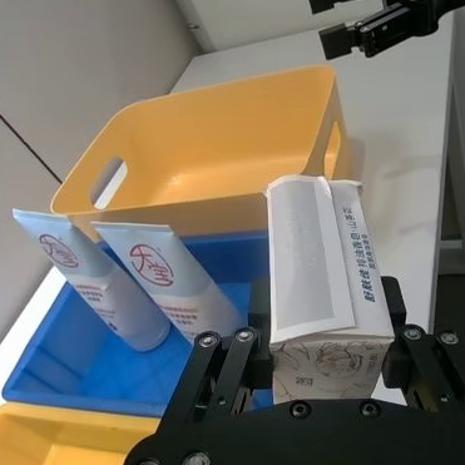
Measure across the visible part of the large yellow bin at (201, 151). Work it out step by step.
Physical size ~ 30.3 cm
Edges: (56, 193), (345, 135)
Apparent size = sqrt((345 - 56)**2 + (193 - 135)**2) = 295 px
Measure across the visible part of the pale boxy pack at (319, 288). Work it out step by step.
Physical size ~ 3.4 cm
Edges: (271, 289), (381, 287)
Apparent size = sqrt((381 - 271)**2 + (289 - 287)**2) = 110 px
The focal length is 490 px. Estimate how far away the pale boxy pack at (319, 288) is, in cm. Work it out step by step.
Depth = focal length * physical size / apparent size = 490 * 3.4 / 110 = 15.1 cm
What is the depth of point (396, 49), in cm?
77.1
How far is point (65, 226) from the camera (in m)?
0.38
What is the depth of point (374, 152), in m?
0.61
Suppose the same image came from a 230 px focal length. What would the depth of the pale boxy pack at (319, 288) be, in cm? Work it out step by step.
Depth = focal length * physical size / apparent size = 230 * 3.4 / 110 = 7.1 cm
